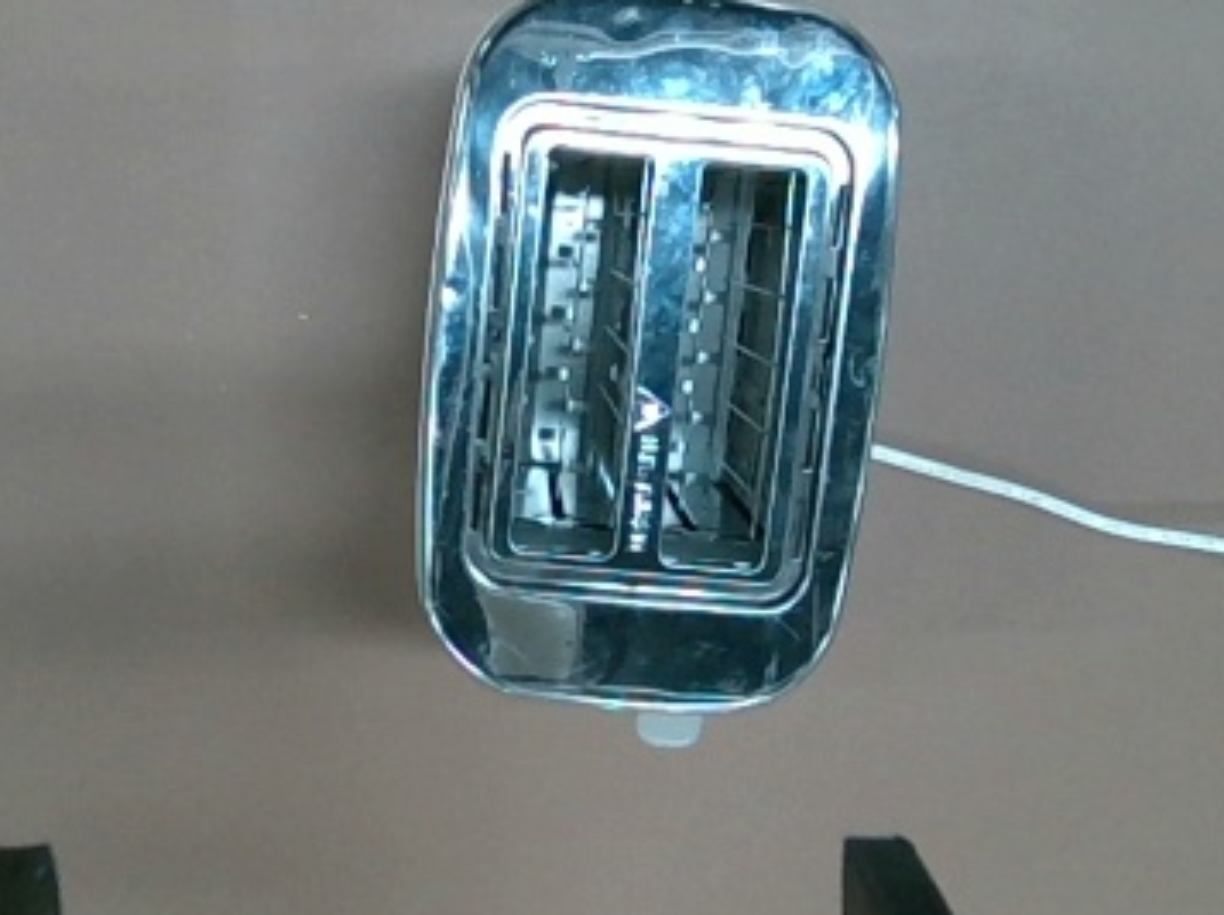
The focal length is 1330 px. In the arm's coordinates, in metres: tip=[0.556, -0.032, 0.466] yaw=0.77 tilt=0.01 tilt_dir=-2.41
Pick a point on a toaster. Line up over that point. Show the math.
Toaster: at (653, 382)
Where the gripper would land: (504, 458)
Offset right in the picture: about 0.051 m
Offset up in the picture: about 0.026 m
Picture right, in the arm's axes = (cos(yaw), sin(yaw)) = (cos(0.77), sin(0.77)) = (0.718, 0.696)
Picture up, in the arm's axes = (-sin(yaw), cos(yaw)) = (-0.696, 0.718)
Move = offset right * picture right + offset up * picture up = 0.051 * (0.718, 0.696) + 0.026 * (-0.696, 0.718) = (0.019, 0.054) m
Goal = tip + move = (0.556, -0.032) + (0.019, 0.054) = (0.575, 0.022) m
Distance to move = sqrt(0.019^2 + 0.054^2) = 0.057 m
Lined up before moving (within 0.02 m)? 0.057 >= 0.02, so no
